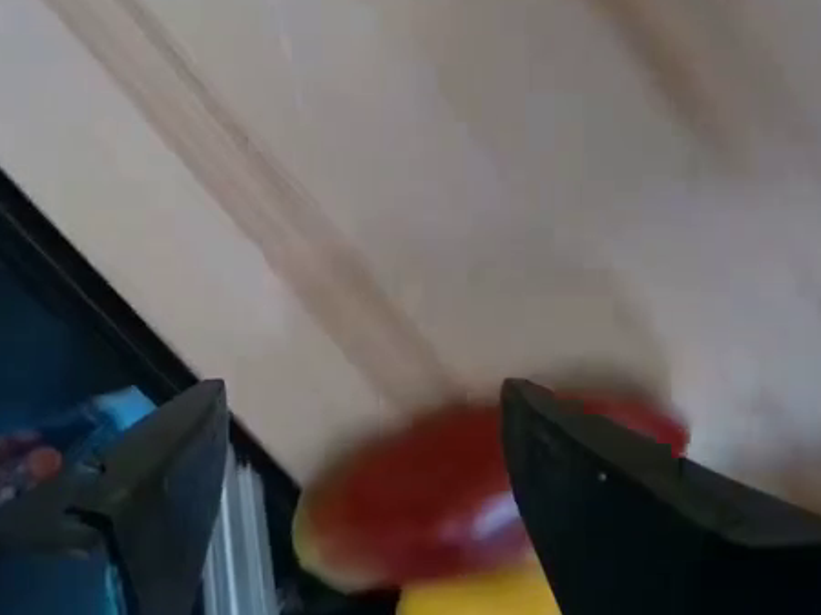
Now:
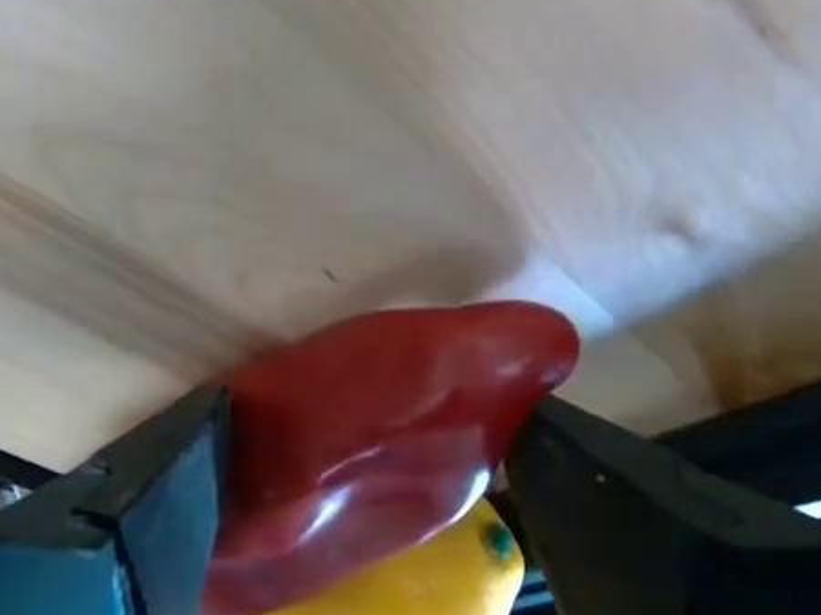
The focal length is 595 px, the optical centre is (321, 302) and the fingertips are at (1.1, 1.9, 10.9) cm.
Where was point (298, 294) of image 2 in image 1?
[486, 368]
